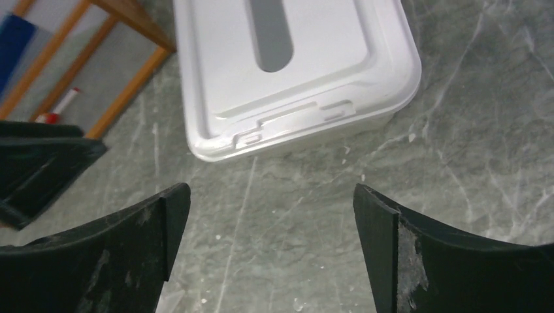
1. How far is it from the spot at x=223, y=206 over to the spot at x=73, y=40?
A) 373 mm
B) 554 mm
B)
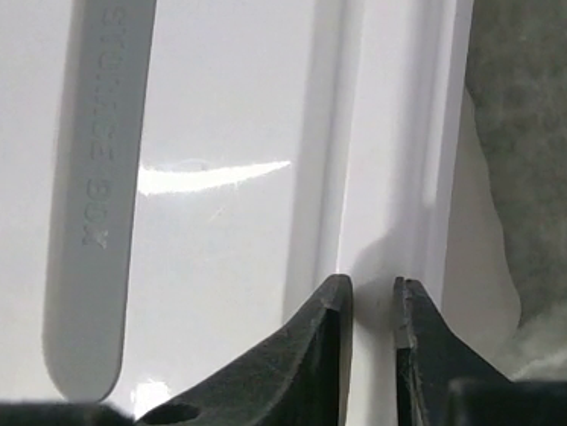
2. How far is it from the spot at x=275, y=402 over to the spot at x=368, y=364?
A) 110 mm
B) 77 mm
B)
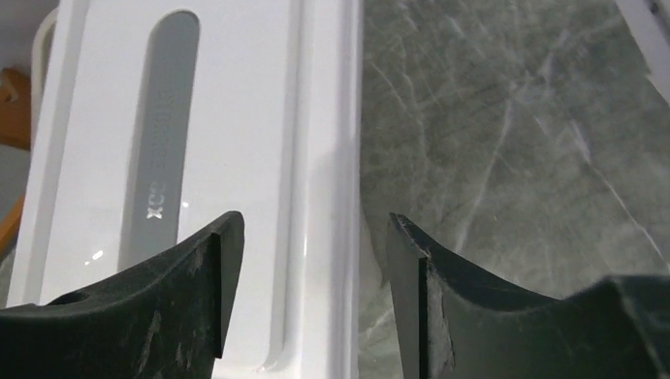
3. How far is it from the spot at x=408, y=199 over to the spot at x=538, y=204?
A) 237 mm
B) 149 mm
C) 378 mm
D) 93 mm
D)
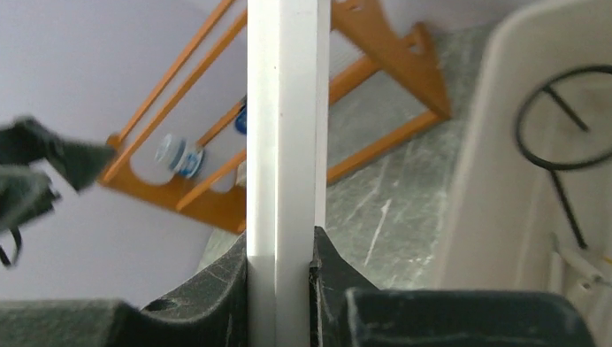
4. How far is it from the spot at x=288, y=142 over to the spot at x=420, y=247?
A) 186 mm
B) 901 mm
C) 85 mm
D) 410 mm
D)
